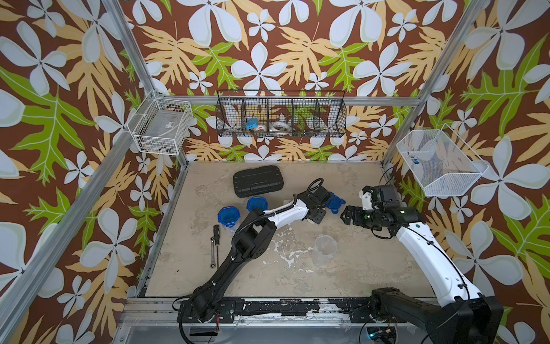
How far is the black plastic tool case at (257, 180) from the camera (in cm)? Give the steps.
Actual size ≈ 25.0 cm
Edge pixels: (233, 184), (281, 177)
Size in the image = √((281 - 233)² + (184 - 177)²) = 49 px
Focal length ≈ 210 px
Depth = focal length × actual size / size in the image = 210 × 25.0 / 49 = 107.1 cm
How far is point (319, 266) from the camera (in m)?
0.86
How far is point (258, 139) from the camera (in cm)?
115.2
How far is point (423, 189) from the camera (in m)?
0.73
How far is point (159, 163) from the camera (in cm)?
100.9
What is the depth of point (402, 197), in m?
1.13
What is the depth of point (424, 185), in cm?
73.1
